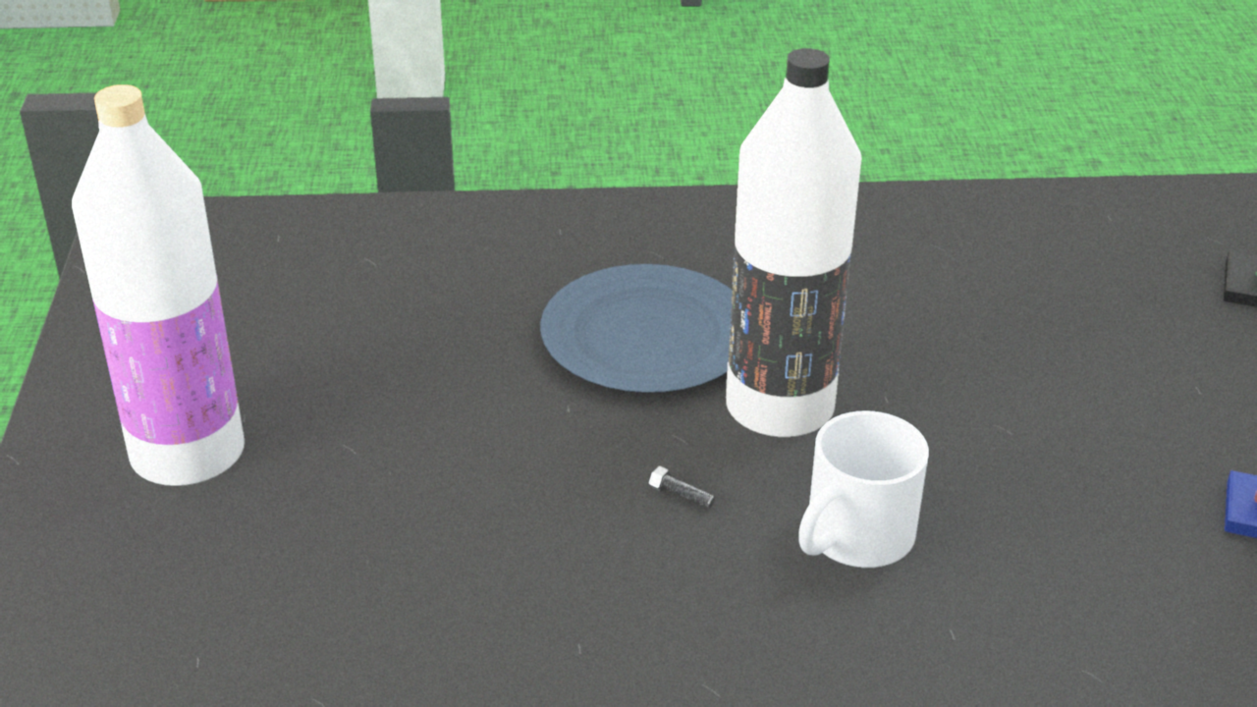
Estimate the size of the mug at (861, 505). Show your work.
True size ~ 11.3 cm
Edges: (851, 565), (879, 412)
Apparent size = sqrt((879 - 851)**2 + (565 - 412)**2) = 156 px
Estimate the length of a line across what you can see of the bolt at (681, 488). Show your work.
True size ~ 5.2 cm
Edges: (651, 474), (712, 504)
Apparent size = sqrt((712 - 651)**2 + (504 - 474)**2) = 68 px
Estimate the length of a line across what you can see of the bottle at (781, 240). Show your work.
True size ~ 8.5 cm
Edges: (736, 236), (850, 247)
Apparent size = sqrt((850 - 736)**2 + (247 - 236)**2) = 115 px
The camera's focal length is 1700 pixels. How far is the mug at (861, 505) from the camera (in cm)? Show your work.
Distance from the camera = focal length * true size / apparent size = 1700 * 11.3 / 156 = 123.1 cm
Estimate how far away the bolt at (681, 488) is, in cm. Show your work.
Distance from the camera = focal length * true size / apparent size = 1700 * 5.2 / 68 = 130.0 cm
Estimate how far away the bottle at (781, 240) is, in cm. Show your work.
Distance from the camera = focal length * true size / apparent size = 1700 * 8.5 / 115 = 125.7 cm
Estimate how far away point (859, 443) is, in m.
1.261
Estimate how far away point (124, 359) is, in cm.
122.9
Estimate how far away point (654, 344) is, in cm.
143.6
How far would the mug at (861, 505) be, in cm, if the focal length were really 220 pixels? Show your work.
Distance from the camera = focal length * true size / apparent size = 220 * 11.3 / 156 = 15.9 cm
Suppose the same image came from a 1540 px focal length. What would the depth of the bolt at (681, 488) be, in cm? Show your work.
Distance from the camera = focal length * true size / apparent size = 1540 * 5.2 / 68 = 117.8 cm
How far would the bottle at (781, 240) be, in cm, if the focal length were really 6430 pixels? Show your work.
Distance from the camera = focal length * true size / apparent size = 6430 * 8.5 / 115 = 475.3 cm
